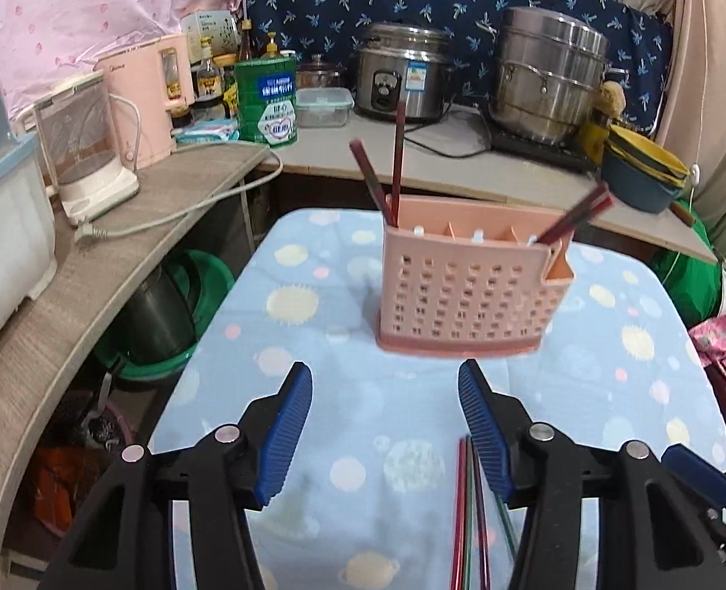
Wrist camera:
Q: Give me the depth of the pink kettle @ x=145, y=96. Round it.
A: Maybe 18 inches.
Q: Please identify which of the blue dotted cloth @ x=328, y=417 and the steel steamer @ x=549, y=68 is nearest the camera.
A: Should be the blue dotted cloth.
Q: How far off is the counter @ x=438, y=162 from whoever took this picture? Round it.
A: 24 inches or so.
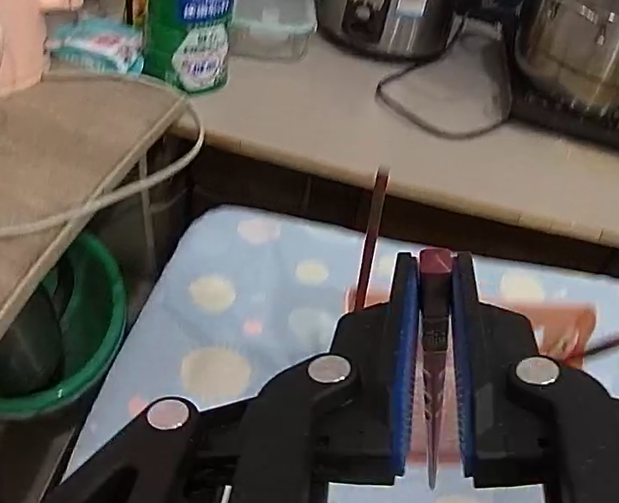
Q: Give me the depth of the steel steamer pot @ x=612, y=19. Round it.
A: Maybe 23 inches.
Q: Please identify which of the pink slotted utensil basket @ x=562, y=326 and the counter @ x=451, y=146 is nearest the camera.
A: Should be the pink slotted utensil basket.
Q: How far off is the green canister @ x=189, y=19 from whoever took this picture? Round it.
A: 24 inches or so.
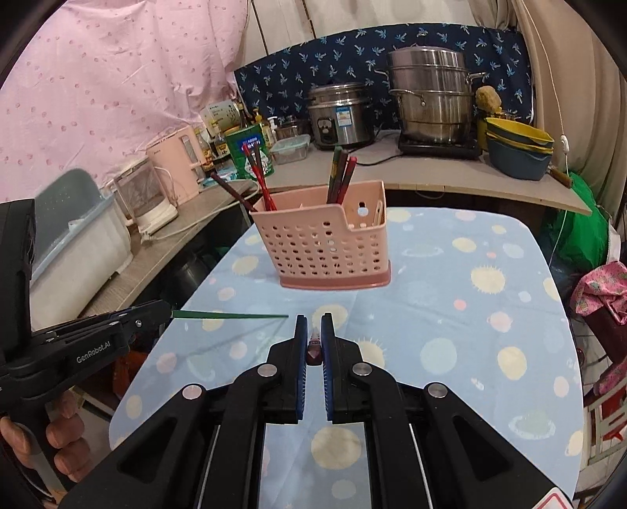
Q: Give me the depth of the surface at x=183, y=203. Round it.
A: Maybe 29 inches.
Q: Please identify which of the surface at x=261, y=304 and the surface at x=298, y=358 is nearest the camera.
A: Should be the surface at x=298, y=358.
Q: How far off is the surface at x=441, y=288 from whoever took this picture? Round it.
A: 13 inches or so.
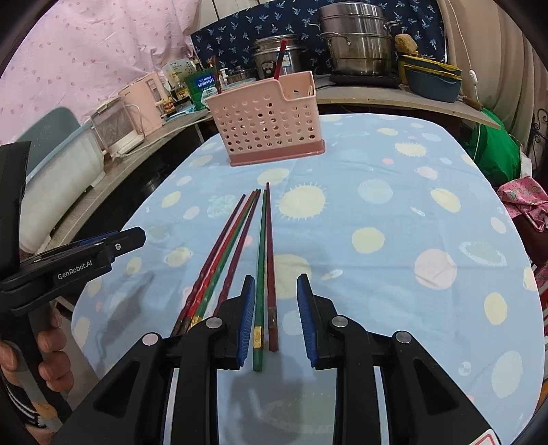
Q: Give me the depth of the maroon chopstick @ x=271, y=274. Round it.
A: Maybe 8 inches.
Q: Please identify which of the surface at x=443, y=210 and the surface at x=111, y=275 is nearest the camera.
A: Should be the surface at x=443, y=210.
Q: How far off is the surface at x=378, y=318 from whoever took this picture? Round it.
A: 6 inches or so.
